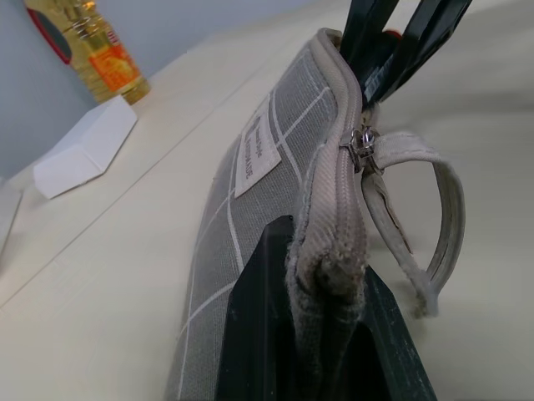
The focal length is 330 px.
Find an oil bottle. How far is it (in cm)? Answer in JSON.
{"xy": [83, 51], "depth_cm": 53.8}
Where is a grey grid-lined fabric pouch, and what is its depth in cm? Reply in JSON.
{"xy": [275, 175], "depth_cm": 12.6}
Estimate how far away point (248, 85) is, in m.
0.394
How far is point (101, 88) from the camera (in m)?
0.569
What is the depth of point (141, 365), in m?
0.147
